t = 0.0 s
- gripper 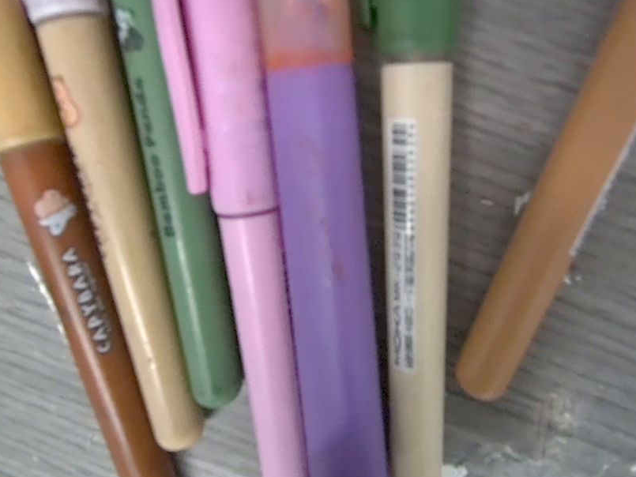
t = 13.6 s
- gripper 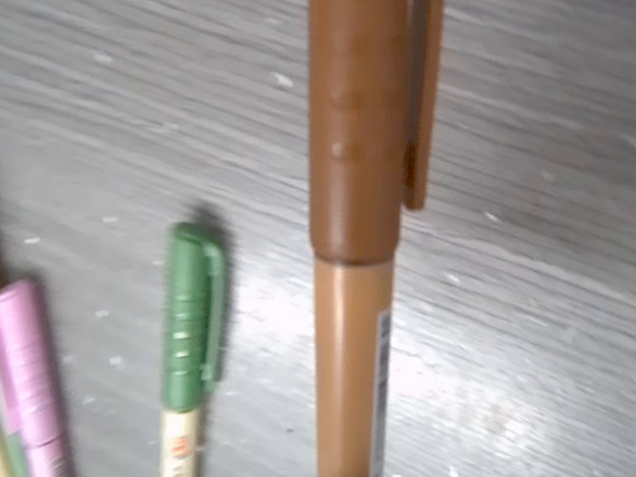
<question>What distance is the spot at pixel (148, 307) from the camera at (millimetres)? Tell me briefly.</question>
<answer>Around 193 mm.</answer>
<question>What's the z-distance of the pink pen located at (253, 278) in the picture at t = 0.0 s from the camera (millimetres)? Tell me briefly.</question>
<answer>That's 95 mm.</answer>
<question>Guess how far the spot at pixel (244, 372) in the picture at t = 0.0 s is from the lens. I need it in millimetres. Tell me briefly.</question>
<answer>108 mm, roughly.</answer>
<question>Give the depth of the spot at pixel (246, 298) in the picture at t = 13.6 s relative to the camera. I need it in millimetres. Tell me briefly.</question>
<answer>The spot at pixel (246, 298) in the picture at t = 13.6 s sits about 177 mm away.</answer>
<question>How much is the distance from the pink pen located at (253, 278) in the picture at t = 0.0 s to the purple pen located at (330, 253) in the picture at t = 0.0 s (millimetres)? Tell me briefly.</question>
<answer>The distance is about 16 mm.</answer>
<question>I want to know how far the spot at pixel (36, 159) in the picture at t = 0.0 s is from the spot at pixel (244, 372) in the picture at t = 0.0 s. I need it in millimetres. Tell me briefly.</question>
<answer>The distance is about 53 mm.</answer>
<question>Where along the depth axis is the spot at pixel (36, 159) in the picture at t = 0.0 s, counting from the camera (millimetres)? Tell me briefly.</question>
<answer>That's 99 mm.</answer>
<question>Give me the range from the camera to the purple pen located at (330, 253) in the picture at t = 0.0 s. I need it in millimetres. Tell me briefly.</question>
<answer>Around 87 mm.</answer>
